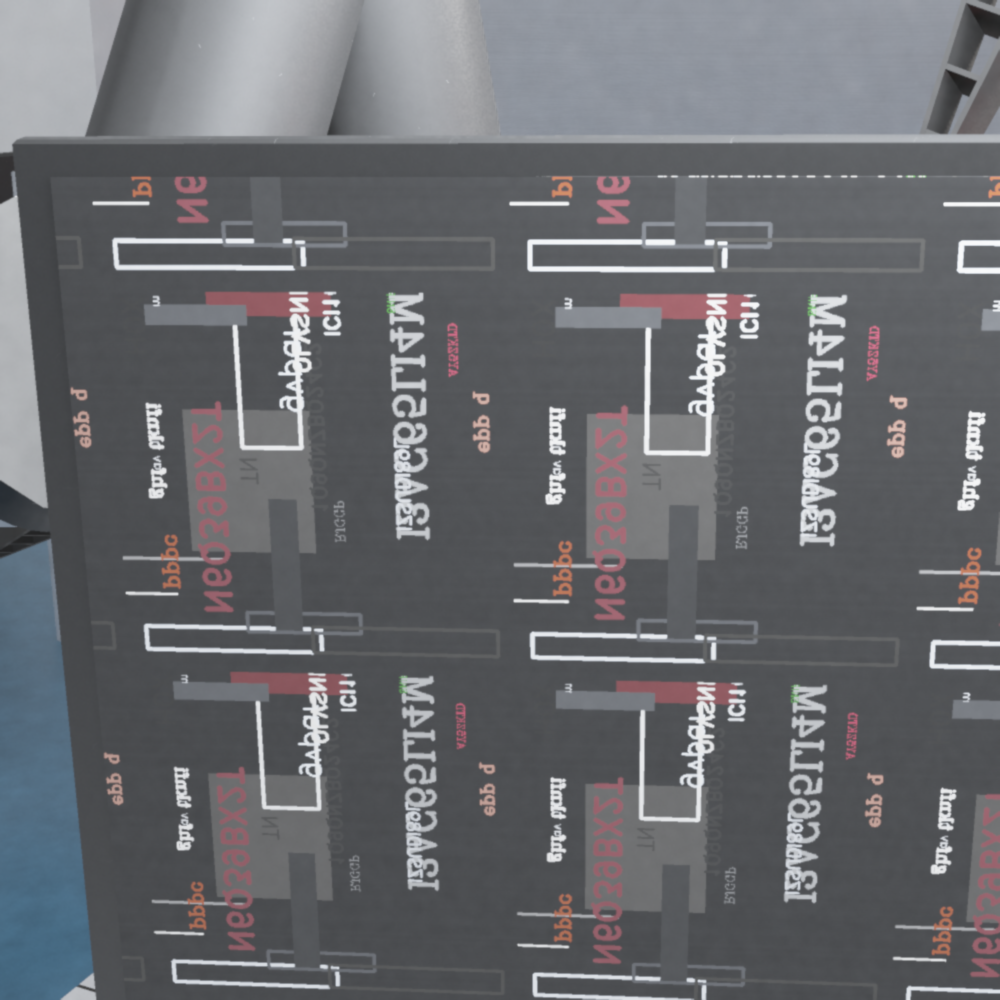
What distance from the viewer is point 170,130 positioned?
1.755 feet

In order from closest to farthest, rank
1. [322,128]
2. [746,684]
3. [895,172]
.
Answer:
[895,172] < [746,684] < [322,128]

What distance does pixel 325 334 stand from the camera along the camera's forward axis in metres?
0.44

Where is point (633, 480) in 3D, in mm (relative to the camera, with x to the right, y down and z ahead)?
(34, -5, 449)

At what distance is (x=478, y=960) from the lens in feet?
1.63

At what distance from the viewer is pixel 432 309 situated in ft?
1.44

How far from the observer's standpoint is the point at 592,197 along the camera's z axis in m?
0.43

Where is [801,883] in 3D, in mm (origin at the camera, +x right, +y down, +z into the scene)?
(82, 104, 481)

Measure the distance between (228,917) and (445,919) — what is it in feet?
0.20

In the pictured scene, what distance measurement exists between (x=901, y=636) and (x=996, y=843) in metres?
0.07

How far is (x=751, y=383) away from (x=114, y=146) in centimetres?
16.7

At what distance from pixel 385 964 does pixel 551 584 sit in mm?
125

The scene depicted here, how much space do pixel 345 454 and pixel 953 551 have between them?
0.16 m

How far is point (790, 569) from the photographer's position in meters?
0.45

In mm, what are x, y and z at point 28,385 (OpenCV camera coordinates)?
(-139, -34, 525)

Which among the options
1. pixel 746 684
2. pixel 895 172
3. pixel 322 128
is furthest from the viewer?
pixel 322 128

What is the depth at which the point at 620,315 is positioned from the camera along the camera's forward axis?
0.44m

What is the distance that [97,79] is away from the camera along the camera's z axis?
11.583 ft

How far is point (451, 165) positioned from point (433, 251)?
0.02 m

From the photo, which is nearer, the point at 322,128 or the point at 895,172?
the point at 895,172

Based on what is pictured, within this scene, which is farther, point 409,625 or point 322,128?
point 322,128

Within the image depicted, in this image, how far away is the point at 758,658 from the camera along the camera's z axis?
461mm
